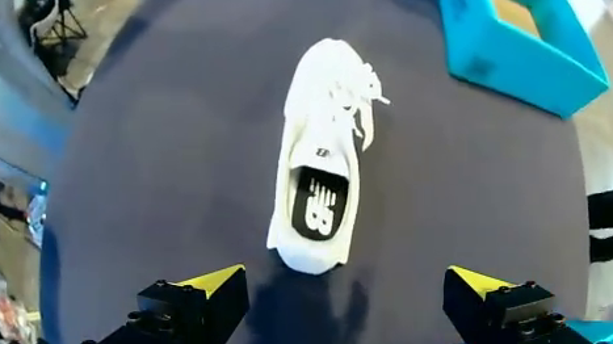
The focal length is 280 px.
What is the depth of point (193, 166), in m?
0.314
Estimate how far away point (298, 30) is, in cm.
40.1
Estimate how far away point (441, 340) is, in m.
0.292
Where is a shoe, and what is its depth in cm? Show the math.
Position in the image: (322, 162)
Opposite edges: (281, 145), (358, 166)
Span in the image = sqrt((358 - 281)^2 + (166 - 145)^2) = 80 px
Actual span ≈ 7.4 cm
Depth = focal length * actual span / span in the image = 280 * 7.4 / 80 = 25.9 cm
